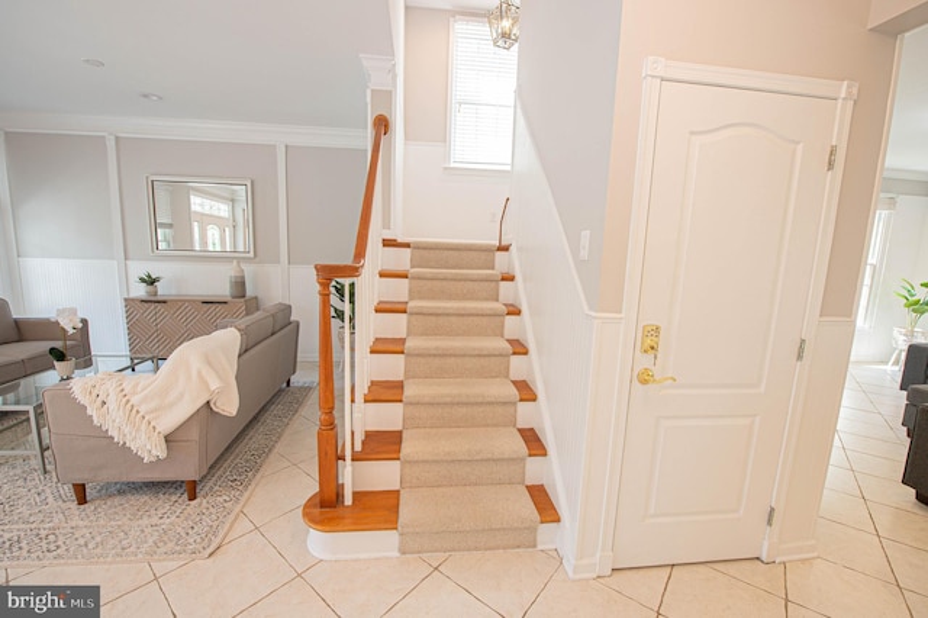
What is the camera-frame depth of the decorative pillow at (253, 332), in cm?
284.6
